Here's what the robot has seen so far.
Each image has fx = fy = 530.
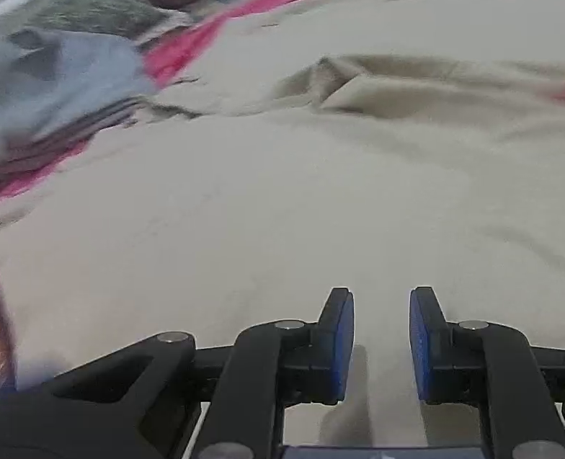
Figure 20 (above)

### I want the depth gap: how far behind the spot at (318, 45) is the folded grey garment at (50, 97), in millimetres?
139

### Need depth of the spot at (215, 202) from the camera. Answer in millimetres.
299

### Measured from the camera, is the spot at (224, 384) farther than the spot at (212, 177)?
No

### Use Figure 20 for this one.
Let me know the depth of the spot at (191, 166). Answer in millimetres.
353

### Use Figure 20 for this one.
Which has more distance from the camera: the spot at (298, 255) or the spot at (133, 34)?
spot at (133, 34)

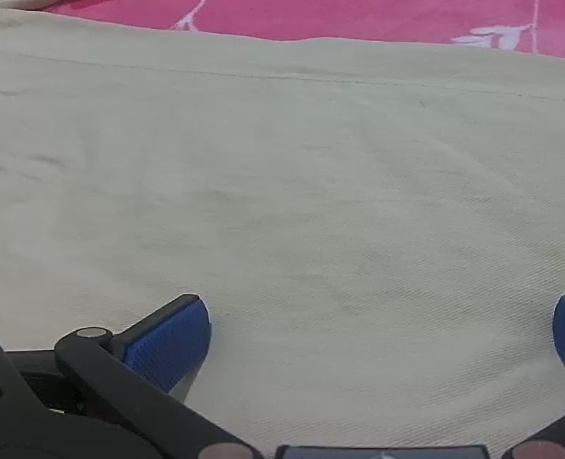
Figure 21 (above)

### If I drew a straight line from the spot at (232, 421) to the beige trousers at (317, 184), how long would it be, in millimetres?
88

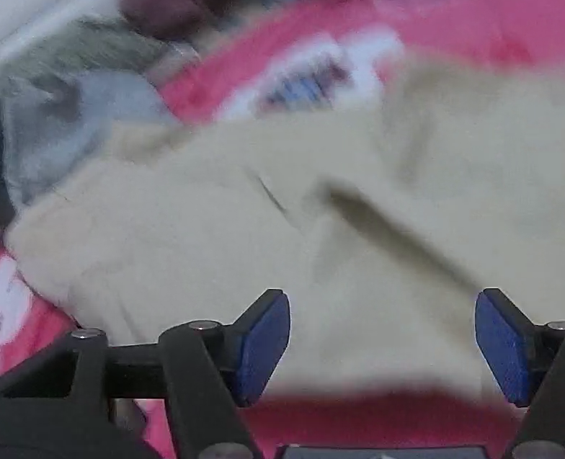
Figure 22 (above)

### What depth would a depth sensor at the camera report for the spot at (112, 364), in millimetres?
90

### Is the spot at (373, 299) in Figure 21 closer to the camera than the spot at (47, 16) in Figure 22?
Yes

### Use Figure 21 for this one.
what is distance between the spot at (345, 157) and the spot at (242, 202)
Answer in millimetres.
41

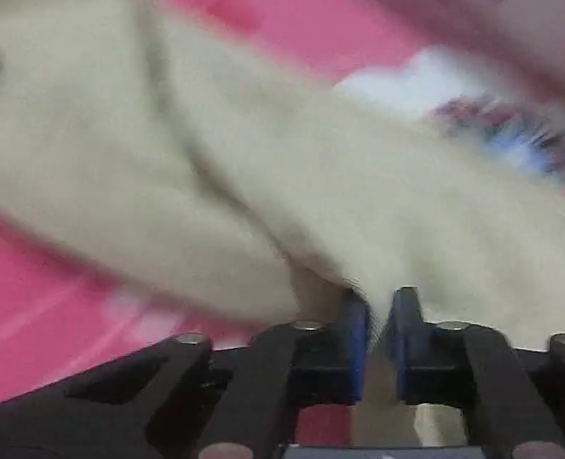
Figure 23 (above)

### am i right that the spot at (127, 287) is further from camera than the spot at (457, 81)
No

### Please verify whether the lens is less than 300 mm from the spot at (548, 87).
No

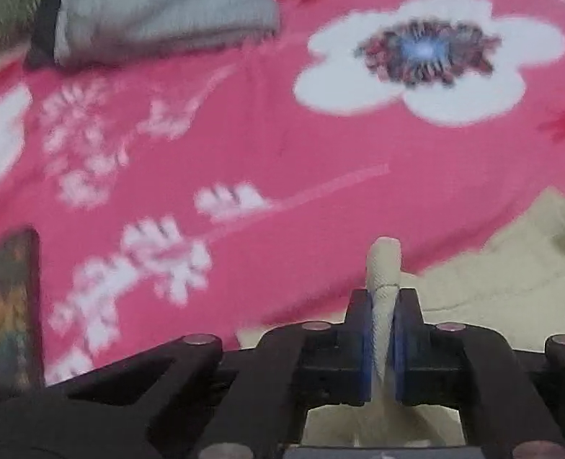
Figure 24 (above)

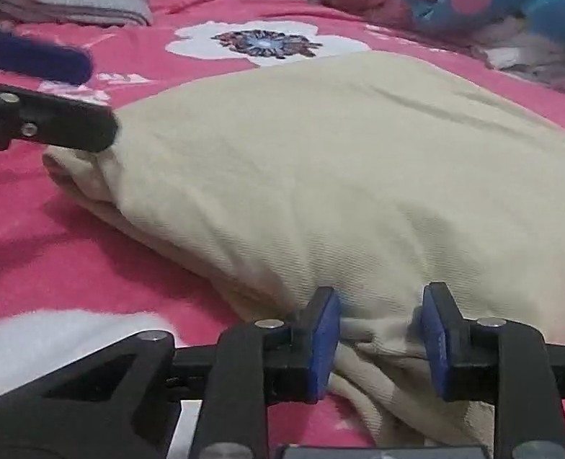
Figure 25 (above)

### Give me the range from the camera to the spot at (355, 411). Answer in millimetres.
149

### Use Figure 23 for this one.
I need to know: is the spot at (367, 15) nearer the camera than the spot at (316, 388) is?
No

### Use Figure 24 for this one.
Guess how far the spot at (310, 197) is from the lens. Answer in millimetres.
325

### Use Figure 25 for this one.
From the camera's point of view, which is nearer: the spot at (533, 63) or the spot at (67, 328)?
spot at (67, 328)

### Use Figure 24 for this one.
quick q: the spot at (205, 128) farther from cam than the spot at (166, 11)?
No

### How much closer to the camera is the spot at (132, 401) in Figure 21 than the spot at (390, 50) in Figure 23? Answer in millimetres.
318

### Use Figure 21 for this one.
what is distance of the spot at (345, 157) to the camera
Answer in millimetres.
194

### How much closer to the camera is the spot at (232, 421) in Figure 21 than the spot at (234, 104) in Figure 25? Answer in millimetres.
119

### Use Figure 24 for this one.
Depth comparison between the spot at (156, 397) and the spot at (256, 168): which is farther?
spot at (256, 168)

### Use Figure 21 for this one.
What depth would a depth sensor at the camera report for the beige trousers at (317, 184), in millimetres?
187

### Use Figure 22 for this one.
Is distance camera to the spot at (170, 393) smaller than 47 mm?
No

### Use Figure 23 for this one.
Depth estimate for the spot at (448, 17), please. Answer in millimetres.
435

